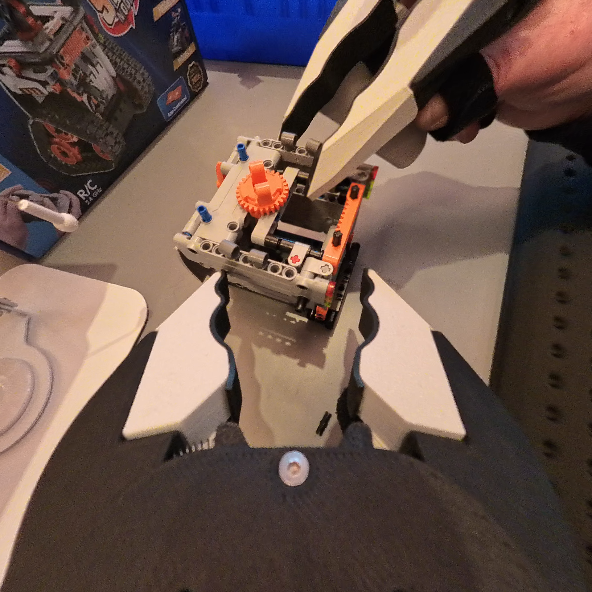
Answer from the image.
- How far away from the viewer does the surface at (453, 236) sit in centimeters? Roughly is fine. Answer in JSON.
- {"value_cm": 23}
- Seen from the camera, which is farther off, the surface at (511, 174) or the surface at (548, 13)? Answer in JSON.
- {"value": "surface at (511, 174)"}
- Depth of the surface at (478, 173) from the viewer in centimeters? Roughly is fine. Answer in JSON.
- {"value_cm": 26}
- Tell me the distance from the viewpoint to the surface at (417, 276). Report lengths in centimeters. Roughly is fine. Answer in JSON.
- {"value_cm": 22}
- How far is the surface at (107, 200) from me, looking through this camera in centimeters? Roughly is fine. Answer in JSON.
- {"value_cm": 28}
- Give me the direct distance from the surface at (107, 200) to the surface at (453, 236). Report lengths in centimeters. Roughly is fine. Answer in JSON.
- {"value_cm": 37}
